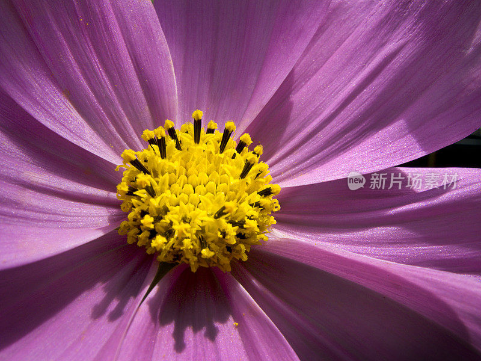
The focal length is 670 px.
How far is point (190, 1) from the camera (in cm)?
6.5
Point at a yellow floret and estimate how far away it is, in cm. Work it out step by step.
Pixel: (196, 197)
Edges: (120, 183), (278, 210)
Size in pixels = √((278 − 120)² + (210 − 183)²) = 160 px
Physical size ≈ 1.4 cm
Distance from the camera = focal length × physical size / size in pixels = 670 × 1.4 / 160 = 5.9 cm
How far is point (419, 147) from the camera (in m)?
0.063
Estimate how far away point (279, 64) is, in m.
0.065
